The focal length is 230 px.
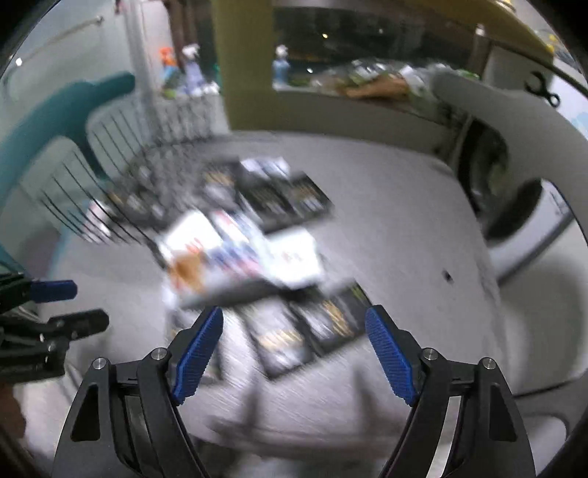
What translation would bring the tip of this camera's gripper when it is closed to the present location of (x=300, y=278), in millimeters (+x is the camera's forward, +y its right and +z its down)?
(52, 4, -11)

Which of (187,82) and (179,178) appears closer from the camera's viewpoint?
(179,178)

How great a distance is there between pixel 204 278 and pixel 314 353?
0.369ft

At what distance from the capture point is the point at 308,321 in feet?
0.641

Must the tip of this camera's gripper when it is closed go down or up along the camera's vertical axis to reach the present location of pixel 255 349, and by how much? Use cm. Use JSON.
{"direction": "down", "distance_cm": 5.2}

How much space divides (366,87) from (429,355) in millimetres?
882

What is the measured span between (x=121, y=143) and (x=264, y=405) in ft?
3.230

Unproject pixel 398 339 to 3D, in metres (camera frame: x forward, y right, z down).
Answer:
(0.080, 0.043, 0.038)

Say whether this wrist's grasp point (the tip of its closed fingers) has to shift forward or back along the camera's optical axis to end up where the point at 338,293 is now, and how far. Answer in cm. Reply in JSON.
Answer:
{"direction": "forward", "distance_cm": 8.1}

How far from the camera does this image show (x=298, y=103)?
0.701 meters

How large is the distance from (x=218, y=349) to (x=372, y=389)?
140 mm

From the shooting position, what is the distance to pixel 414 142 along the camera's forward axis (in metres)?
0.708

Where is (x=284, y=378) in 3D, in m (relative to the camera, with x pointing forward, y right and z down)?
(0.167, -0.007, 0.109)

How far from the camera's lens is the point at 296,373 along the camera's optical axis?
0.170 meters

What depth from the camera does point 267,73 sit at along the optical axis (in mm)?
571

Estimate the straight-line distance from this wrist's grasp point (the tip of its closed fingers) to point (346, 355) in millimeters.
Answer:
88

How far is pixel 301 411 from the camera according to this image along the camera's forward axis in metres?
0.150

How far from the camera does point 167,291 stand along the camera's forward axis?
0.682 feet

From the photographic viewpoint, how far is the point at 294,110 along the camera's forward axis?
0.727 metres

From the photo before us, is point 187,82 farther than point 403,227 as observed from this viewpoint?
Yes

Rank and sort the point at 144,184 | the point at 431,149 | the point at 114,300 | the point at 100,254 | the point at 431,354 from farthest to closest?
the point at 431,149 → the point at 144,184 → the point at 100,254 → the point at 114,300 → the point at 431,354

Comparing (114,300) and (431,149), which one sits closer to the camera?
(114,300)

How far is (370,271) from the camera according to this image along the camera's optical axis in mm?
223

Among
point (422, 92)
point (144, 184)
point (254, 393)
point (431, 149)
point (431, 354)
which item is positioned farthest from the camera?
point (431, 149)

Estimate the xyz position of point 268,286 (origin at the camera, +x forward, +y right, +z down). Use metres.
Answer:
(0.181, -0.020, 0.032)

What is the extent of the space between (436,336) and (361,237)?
137 millimetres

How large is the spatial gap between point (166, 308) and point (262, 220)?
13.4 cm
